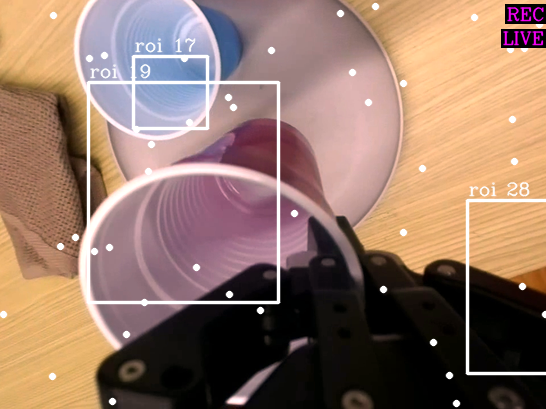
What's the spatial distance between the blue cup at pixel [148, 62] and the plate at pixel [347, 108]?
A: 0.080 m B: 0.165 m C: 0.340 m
B: 0.165 m
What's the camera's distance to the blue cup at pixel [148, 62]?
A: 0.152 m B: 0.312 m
B: 0.312 m
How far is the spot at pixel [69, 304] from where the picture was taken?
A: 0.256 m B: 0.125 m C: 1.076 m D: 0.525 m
D: 0.525 m
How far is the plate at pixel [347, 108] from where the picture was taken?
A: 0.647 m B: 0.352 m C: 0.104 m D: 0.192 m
B: 0.352 m
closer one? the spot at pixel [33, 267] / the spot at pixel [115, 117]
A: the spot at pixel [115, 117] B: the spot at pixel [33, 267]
A: the spot at pixel [115, 117]
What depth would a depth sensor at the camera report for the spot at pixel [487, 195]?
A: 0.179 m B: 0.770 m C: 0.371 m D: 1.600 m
C: 0.371 m
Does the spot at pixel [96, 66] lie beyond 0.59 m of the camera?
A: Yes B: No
B: No
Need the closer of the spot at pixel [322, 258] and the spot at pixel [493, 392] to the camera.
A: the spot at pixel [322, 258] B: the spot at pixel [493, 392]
B: the spot at pixel [493, 392]
